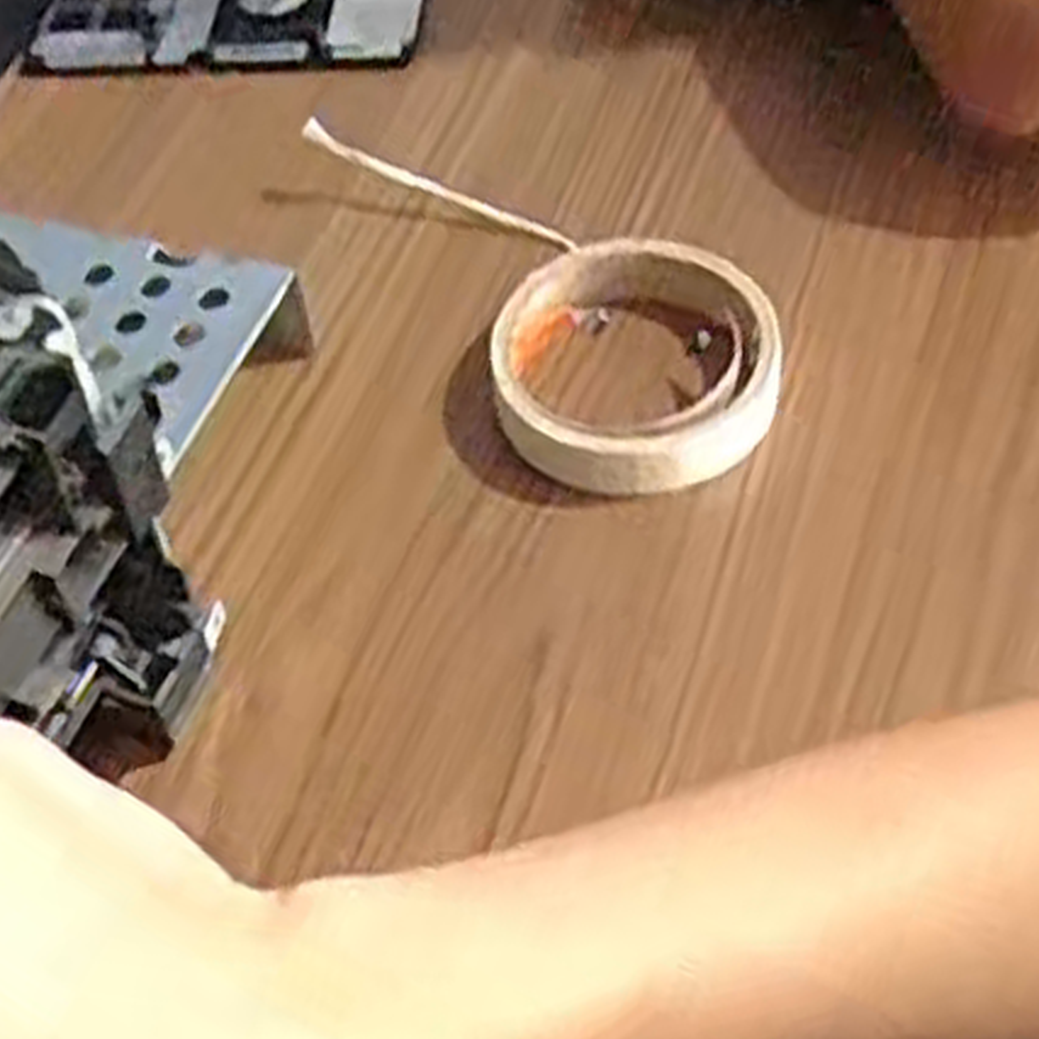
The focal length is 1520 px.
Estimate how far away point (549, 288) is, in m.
0.471
